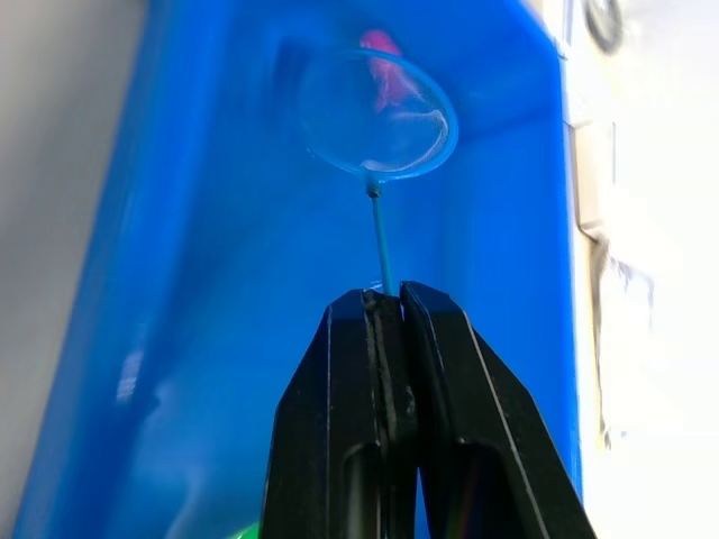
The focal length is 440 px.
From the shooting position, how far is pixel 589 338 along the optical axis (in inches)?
16.89

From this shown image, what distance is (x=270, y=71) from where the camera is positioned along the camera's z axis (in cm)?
19.2

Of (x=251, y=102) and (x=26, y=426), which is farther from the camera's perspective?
(x=251, y=102)

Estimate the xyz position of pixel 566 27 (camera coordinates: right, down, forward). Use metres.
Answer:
(0.237, -0.273, 0.496)

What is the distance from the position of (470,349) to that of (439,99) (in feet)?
0.508

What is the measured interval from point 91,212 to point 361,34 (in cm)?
15.7

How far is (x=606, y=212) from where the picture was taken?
17.53 inches

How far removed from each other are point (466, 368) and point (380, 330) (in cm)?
1.6

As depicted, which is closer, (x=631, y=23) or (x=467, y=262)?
(x=467, y=262)

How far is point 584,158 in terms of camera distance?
45.8 centimetres

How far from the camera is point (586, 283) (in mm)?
437

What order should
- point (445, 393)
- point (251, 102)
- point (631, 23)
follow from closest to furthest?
point (445, 393), point (251, 102), point (631, 23)

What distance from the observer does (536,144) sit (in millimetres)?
244

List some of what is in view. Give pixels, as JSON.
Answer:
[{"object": "pink fish", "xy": [384, 70]}]

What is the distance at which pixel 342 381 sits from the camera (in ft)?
0.202

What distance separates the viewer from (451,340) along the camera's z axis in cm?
6.7

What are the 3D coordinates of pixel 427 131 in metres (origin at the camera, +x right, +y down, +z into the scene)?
(0.028, -0.056, 0.182)
